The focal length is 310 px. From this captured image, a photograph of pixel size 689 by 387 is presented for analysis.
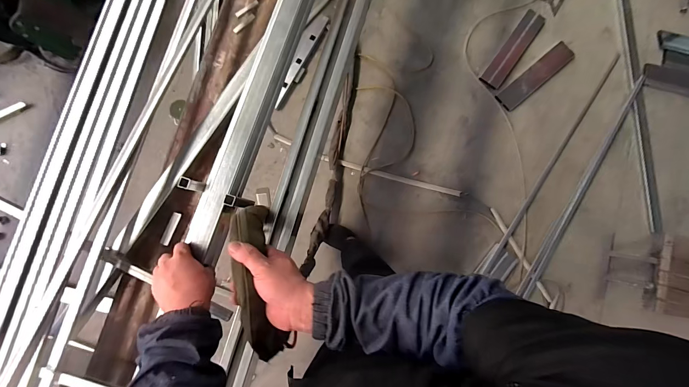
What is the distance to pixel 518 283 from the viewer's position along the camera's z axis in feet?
4.48

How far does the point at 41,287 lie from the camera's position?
2.004 ft

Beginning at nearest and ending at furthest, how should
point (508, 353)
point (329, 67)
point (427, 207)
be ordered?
point (508, 353)
point (329, 67)
point (427, 207)

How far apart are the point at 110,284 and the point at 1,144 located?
1.26 meters

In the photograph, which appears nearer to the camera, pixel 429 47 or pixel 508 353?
pixel 508 353

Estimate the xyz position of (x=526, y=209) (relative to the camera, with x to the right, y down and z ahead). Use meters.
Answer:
(0.823, 0.071, 1.404)

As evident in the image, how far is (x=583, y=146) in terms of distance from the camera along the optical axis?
144.8 centimetres

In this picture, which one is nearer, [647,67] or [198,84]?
[198,84]

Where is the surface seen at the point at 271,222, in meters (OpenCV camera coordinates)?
(-0.153, 0.062, 0.653)

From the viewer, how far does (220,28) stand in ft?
2.61

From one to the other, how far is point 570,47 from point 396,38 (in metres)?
0.86

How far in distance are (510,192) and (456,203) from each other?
0.26 metres

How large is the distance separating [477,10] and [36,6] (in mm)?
1835

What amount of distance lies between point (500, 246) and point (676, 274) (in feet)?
1.87

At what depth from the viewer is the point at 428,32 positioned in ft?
4.96

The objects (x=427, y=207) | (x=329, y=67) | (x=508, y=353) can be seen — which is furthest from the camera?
(x=427, y=207)

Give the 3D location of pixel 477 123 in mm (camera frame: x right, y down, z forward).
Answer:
(628, -330, 1470)

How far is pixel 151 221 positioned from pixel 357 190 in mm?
880

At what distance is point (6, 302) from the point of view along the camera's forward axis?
597mm

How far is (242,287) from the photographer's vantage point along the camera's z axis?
0.42 meters

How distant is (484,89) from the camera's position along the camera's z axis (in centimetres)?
148.6

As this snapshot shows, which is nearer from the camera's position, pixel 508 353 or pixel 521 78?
pixel 508 353

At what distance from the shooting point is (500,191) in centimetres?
142.6
